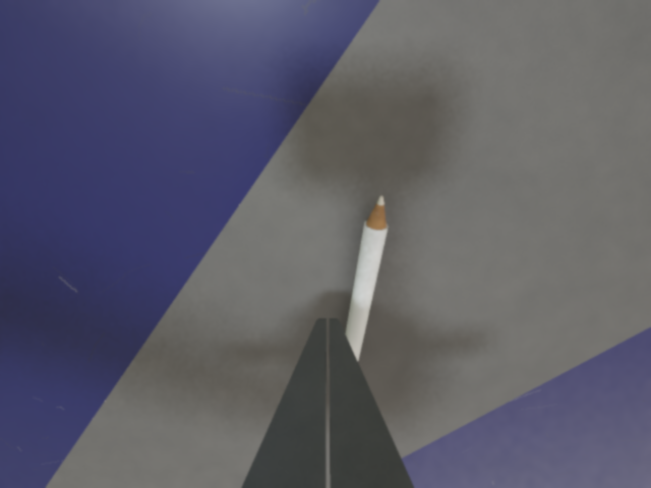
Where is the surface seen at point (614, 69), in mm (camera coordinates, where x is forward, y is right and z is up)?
(93, 88, 53)

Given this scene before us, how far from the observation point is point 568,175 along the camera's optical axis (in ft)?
0.367

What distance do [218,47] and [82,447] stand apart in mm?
265

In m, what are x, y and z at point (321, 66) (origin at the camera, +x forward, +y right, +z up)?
(0.090, -0.001, 0.052)

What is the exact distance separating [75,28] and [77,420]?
0.216 meters

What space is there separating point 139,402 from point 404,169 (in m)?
0.196

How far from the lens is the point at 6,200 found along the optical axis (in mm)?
108

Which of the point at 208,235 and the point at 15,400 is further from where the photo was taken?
the point at 15,400

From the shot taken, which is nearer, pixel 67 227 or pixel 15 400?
pixel 67 227

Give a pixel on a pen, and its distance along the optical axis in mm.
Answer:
(366, 275), 123 mm

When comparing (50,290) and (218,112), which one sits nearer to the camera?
(218,112)

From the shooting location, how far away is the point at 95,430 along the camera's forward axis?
0.197 metres

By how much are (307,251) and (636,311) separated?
0.557ft

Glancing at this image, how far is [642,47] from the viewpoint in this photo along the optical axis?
3.55 inches

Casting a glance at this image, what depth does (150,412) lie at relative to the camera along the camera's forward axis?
18.8 cm

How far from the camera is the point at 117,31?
83 mm

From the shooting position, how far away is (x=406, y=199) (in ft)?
0.376

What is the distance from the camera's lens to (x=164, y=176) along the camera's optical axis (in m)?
0.106
